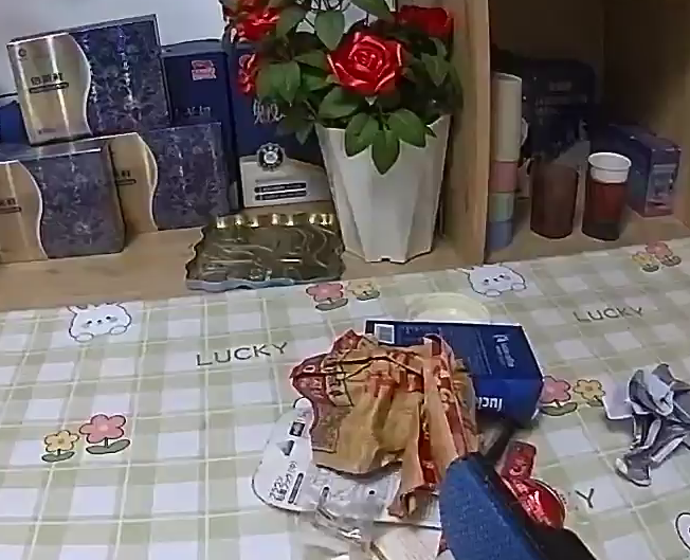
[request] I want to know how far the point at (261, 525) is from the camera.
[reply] 453 mm.
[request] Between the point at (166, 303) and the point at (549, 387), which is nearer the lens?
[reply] The point at (549, 387).
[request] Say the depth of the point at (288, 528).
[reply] 451 mm.
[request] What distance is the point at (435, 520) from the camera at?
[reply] 442 mm.
